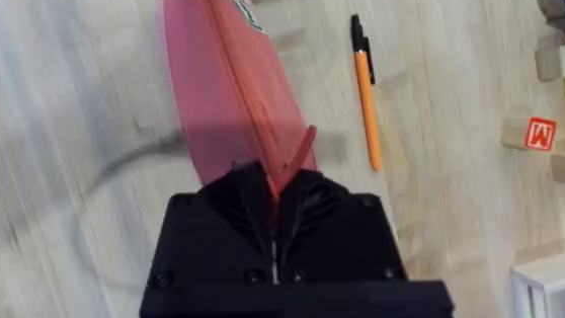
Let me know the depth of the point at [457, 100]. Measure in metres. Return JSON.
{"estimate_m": 0.369}

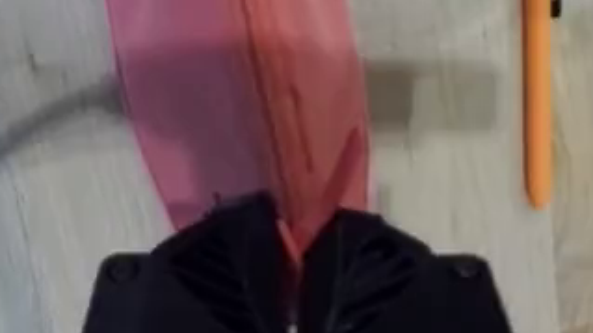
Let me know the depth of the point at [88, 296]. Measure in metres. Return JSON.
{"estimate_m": 0.296}

